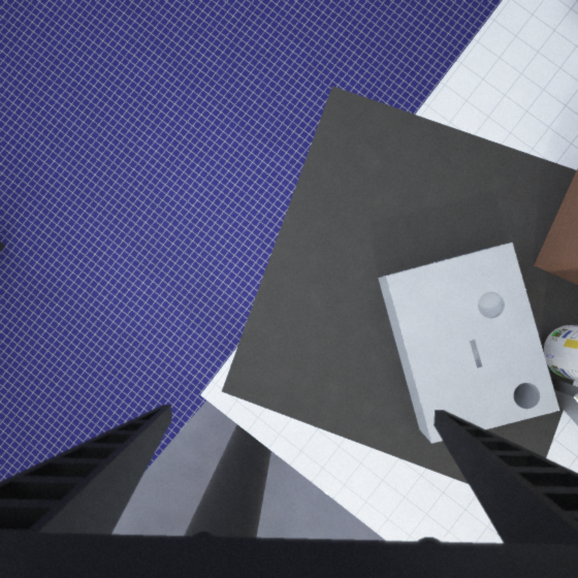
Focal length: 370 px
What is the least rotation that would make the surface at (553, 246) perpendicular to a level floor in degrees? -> 0 deg.
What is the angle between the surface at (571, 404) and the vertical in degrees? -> 0 deg.
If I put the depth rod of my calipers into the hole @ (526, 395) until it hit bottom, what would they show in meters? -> 0.03 meters.
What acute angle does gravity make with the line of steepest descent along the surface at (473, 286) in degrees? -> 90 deg.
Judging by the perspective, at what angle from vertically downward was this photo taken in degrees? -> 2 deg.
